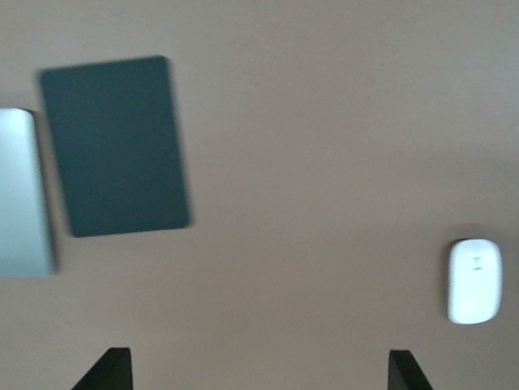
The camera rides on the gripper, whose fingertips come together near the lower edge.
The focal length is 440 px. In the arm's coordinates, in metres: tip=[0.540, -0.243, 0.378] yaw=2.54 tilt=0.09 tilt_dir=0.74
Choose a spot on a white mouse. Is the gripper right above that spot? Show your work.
White mouse: at (475, 259)
Spot straight below the gripper: (285, 203)
Gap right in the image ~ 0.229 m
Gap up in the image ~ -0.069 m
Image right, in the arm's axes = (cos(yaw), sin(yaw)) = (cos(2.54), sin(2.54)) = (-0.824, 0.566)
Image up, in the arm's axes = (-sin(yaw), cos(yaw)) = (-0.566, -0.824)
Move = gap right * image right + gap up * image up = 0.229 * (-0.824, 0.566) + (-0.069) * (-0.566, -0.824) = (-0.150, 0.186) m
New position = tip + move = (0.540, -0.243) + (-0.150, 0.186) = (0.390, -0.057) m
Distance to move = sqrt((-0.150)**2 + 0.186**2) = 0.239 m
Lined up (within 0.02 m)? 0.239 >= 0.02, so no
